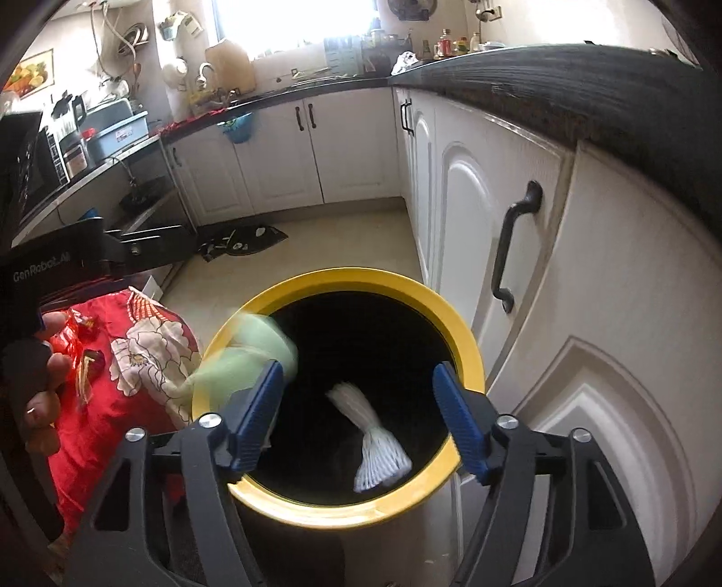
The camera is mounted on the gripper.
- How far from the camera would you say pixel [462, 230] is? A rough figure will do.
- Close to 38 cm.
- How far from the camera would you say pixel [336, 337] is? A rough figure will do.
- Close to 37 cm.
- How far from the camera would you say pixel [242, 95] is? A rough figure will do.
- Close to 136 cm.
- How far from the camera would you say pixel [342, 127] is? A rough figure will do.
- Close to 113 cm.
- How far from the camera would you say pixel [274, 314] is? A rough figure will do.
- Close to 32 cm.
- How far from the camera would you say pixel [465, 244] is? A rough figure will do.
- Close to 38 cm.
